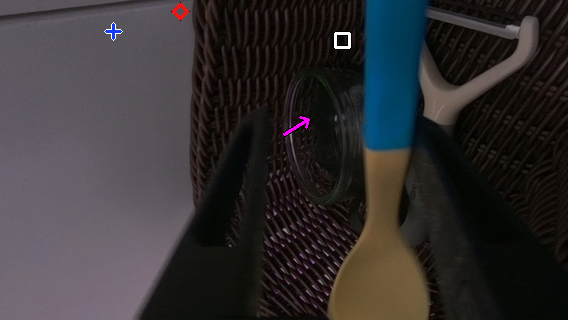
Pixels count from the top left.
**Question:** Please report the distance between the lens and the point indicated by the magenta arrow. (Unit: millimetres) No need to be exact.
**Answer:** 233mm

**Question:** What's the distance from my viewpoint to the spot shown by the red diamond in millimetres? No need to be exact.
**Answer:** 193mm

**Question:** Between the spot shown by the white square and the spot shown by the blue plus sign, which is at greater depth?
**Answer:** the spot shown by the white square

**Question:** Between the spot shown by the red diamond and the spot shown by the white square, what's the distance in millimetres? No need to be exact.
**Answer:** 101mm

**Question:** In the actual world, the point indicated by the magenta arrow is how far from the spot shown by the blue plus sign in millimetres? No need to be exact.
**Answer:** 110mm

